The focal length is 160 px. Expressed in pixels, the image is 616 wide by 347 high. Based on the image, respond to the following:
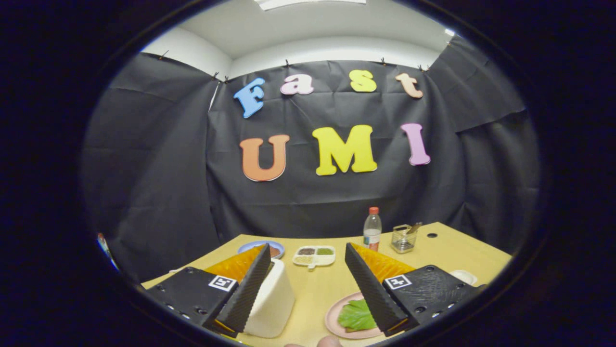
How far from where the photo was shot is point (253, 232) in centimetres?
87.3

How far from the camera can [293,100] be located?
91.2cm

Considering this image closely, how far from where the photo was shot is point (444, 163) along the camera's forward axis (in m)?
0.77

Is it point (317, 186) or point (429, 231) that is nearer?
point (429, 231)

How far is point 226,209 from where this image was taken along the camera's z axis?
34.81 inches

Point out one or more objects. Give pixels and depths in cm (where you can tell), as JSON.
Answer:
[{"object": "divided condiment dish", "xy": [314, 256], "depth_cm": 52.0}, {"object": "wooden table", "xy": [447, 250]}, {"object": "blue plate", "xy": [278, 246], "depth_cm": 59.8}, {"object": "leafy greens", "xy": [357, 315]}, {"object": "white toaster", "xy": [272, 301]}, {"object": "wire basket", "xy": [403, 238]}]

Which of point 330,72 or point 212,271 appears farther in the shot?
point 330,72

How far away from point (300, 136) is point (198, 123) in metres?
0.74

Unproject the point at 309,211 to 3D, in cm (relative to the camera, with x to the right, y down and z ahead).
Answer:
(-1.6, 23.0, 85.5)

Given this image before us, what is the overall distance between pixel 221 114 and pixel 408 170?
1.34 metres

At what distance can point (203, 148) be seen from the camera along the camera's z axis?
850 mm

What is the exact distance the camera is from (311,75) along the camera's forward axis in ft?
3.01

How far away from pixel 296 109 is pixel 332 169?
504 mm

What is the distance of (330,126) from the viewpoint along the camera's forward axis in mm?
886

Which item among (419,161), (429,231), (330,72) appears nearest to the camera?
(429,231)

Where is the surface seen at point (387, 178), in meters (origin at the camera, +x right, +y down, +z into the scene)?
(0.438, 0.013, 0.839)

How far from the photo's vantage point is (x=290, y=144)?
894 mm

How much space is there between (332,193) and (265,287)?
0.72 m
